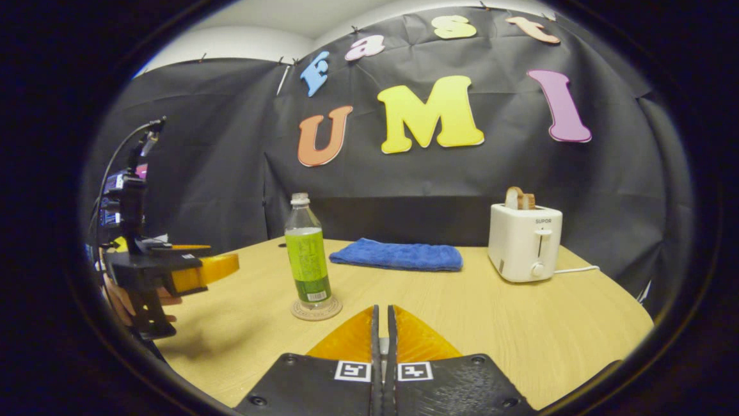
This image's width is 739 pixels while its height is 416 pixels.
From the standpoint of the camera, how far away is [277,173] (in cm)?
98.6

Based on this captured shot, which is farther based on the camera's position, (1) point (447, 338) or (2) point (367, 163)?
(2) point (367, 163)

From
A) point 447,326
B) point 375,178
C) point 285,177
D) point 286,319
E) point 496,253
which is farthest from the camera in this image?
point 285,177

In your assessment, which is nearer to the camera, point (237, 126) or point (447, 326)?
point (447, 326)

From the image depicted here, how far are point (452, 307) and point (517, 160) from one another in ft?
1.570

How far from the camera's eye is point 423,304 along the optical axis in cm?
29.6

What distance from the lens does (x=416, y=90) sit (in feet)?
1.994

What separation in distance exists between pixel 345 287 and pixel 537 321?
358 millimetres

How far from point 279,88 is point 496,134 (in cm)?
132.6

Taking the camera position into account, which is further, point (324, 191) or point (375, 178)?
point (324, 191)

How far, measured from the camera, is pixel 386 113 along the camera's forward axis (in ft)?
2.232

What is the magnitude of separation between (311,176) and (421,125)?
0.515 meters

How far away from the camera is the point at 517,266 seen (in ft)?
0.976

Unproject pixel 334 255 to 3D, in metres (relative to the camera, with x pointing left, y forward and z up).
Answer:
(0.097, 0.532, -0.145)

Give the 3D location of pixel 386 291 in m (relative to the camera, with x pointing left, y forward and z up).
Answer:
(-0.029, 0.358, -0.180)

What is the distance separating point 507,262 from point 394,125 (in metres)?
0.600

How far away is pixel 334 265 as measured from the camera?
51.5 cm

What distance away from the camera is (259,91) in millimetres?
952

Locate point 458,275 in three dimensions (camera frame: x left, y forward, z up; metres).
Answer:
(-0.195, 0.396, -0.168)

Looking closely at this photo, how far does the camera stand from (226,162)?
2.758ft

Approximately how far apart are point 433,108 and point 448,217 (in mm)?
413

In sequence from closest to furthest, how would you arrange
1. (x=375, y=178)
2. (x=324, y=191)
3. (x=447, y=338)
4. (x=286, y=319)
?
(x=447, y=338) → (x=286, y=319) → (x=375, y=178) → (x=324, y=191)

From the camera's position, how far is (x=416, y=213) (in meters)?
0.641
